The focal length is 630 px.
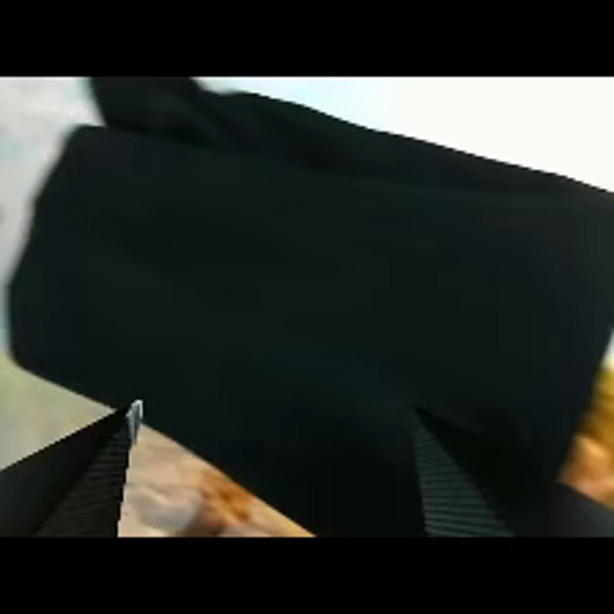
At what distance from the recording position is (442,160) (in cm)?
28.4

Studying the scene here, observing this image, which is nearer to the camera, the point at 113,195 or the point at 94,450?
the point at 94,450

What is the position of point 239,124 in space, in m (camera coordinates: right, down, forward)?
(-0.015, -0.120, 0.348)

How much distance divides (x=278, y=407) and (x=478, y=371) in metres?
0.108

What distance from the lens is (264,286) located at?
0.342 m

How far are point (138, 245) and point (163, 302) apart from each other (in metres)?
0.044

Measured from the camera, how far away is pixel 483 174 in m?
0.274

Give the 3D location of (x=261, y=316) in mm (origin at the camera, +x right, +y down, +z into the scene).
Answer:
(-2, -13, 343)

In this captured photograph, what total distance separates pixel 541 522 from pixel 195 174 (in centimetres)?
28.9

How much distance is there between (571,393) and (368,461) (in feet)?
0.326

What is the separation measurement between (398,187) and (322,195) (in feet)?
0.134

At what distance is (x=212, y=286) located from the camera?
0.362m

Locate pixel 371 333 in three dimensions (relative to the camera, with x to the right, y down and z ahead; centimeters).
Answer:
(5.1, -0.4, 30.7)

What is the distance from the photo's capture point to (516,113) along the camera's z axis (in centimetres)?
26.6

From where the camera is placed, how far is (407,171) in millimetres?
293

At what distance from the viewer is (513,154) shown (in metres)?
0.268

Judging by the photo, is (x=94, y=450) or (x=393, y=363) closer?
(x=94, y=450)

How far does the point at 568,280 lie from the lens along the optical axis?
25.1 cm

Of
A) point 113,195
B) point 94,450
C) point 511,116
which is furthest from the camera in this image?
point 113,195

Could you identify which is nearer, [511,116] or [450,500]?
[450,500]

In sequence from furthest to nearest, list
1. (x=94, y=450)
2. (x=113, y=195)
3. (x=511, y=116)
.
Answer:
(x=113, y=195)
(x=511, y=116)
(x=94, y=450)

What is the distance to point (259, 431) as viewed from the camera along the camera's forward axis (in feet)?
1.138
